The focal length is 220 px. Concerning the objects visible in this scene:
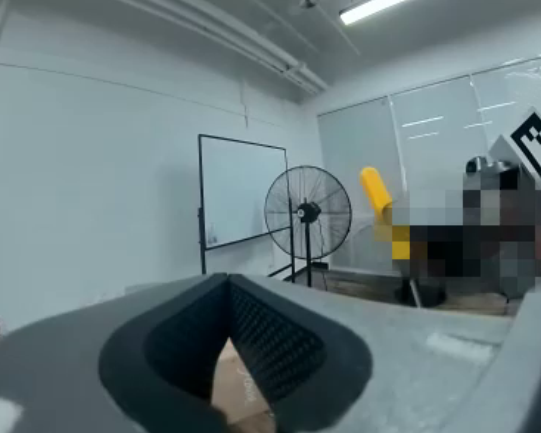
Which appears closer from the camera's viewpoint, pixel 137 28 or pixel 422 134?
pixel 137 28

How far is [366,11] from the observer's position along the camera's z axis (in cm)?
148.2

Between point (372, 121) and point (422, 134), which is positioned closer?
point (422, 134)

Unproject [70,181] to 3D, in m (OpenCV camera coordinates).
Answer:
(-1.216, -0.154, 1.013)

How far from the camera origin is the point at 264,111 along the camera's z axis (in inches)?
97.66

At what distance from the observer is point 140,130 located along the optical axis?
4.439 feet

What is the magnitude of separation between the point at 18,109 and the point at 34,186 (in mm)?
499

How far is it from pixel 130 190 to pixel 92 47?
3.730ft

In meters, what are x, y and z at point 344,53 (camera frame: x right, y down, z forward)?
(1.160, -2.211, 2.617)

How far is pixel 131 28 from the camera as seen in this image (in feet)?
3.803

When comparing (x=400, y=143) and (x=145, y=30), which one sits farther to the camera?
(x=400, y=143)

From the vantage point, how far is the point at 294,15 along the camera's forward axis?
6.970 feet

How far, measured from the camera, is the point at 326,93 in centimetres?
288.3

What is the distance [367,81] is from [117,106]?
2941mm

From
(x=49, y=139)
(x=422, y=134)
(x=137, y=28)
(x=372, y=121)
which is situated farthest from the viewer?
(x=372, y=121)

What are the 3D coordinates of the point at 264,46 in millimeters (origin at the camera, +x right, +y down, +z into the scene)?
(11, -1578, 1707)

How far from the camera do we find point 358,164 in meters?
2.823

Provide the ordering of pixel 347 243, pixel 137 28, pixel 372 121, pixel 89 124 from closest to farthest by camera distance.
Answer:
pixel 89 124 < pixel 137 28 < pixel 372 121 < pixel 347 243

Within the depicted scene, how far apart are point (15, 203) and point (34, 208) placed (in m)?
0.119

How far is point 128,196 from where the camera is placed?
133.1 cm

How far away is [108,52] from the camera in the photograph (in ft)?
3.469

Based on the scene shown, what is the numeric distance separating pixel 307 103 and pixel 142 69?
7.982 feet

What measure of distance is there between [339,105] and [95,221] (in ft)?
10.155
